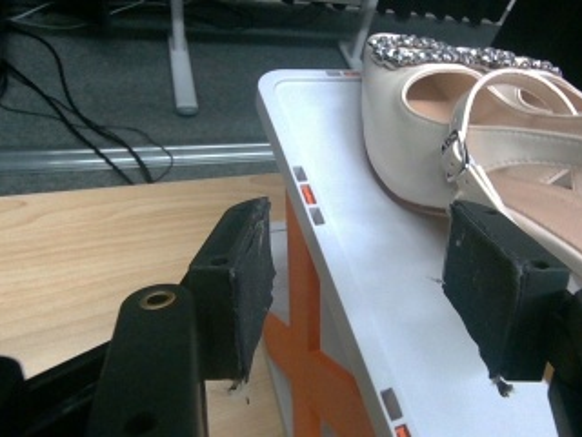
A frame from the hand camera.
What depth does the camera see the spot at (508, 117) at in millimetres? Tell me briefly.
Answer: Roughly 195 millimeters.
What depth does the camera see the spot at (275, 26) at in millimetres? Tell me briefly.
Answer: Roughly 1884 millimeters.
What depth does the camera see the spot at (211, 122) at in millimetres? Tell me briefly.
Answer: Roughly 1384 millimeters.
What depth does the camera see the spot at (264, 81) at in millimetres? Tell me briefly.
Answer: Roughly 235 millimeters.
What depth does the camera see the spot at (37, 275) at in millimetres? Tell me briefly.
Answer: Roughly 321 millimeters.
